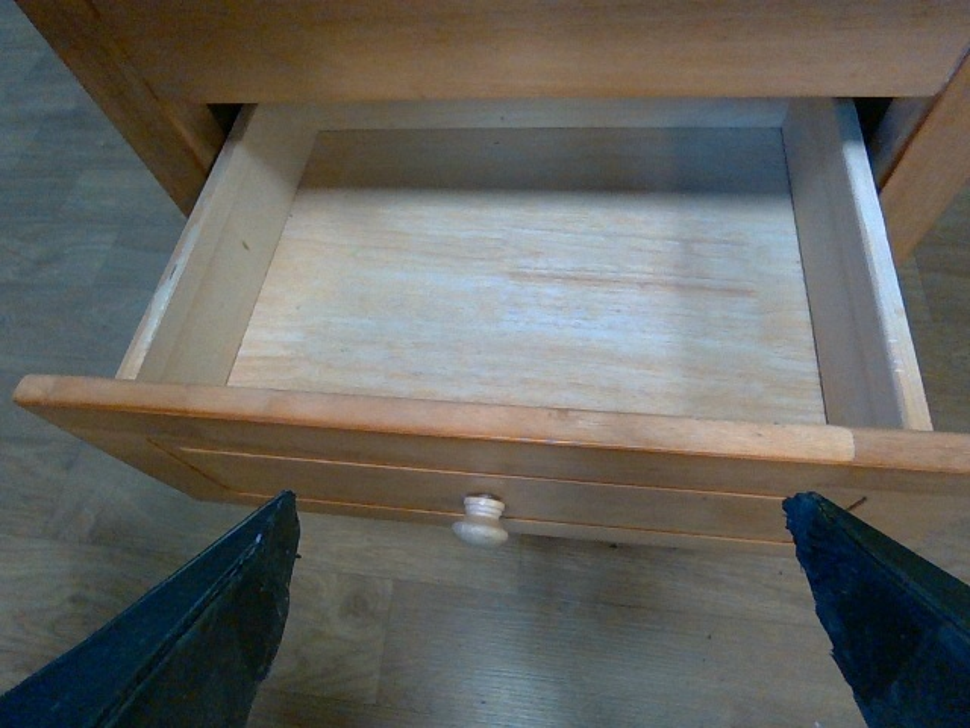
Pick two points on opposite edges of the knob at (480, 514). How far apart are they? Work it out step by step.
Physical size ≈ 2.1 cm
Opposite edges: (480, 495), (480, 545)
Size in the image = 545 - 495 = 50 px
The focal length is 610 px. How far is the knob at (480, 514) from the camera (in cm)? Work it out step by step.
Depth = focal length × physical size / size in the image = 610 × 2.1 / 50 = 25.6 cm
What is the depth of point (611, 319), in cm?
34.3
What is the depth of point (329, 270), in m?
0.38
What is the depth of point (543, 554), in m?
0.58
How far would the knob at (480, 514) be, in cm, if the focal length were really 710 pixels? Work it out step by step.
Depth = focal length × physical size / size in the image = 710 × 2.1 / 50 = 29.8 cm
